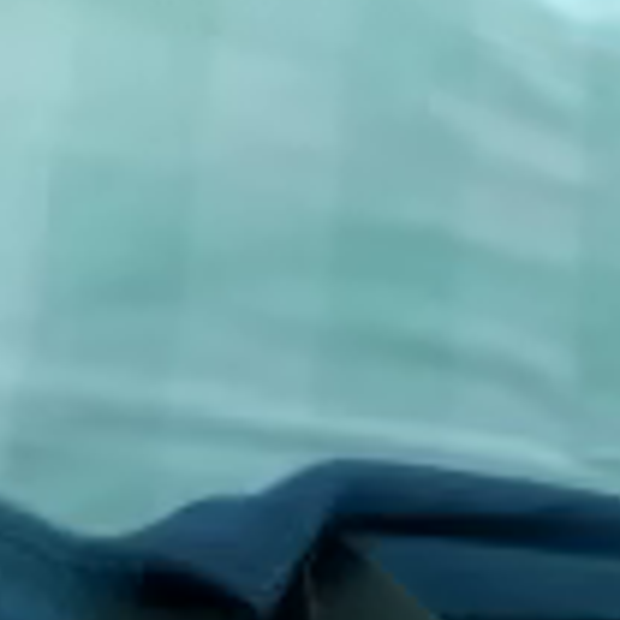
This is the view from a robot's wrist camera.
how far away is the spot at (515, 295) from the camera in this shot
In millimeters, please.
Depth: 403 millimeters.
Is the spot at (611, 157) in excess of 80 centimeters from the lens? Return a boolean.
false
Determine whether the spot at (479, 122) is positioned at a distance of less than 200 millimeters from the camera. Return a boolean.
false
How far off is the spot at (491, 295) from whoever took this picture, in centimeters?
The spot at (491, 295) sits about 40.0 centimeters away.
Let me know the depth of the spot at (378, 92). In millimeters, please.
Approximately 401 millimeters.
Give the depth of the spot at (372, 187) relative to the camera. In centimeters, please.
Roughly 39.5 centimeters from the viewpoint.
